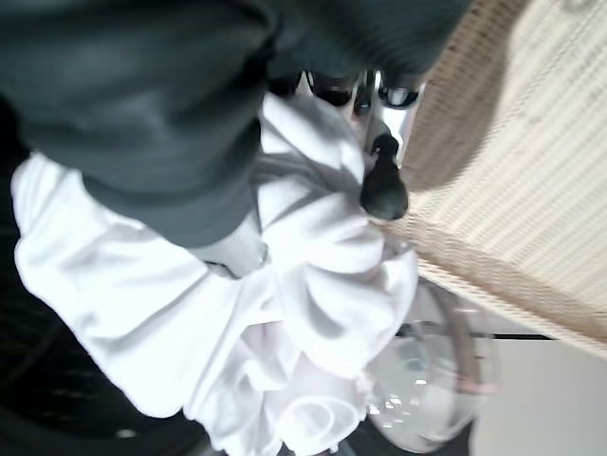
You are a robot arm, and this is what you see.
Please tell me the depth of the point at (450, 153) as seen from the camera. [cm] Just the number. 26.9
Roughly how much farther back than the point at (423, 40) is the point at (340, 203) (cm)? Just the number. 3.1
Quick one: depth of the point at (26, 218) (cm)? Just the number. 12.9
Is the distance from the camera to the point at (442, 65) smaller than the distance from the camera to the point at (298, 43)? Return a boolean. false
Tell me the distance from the viewpoint to the point at (471, 121). [cm] Just the number. 25.2
need distance the point at (442, 65) to the point at (26, 218)
[cm] Just the number. 27.8
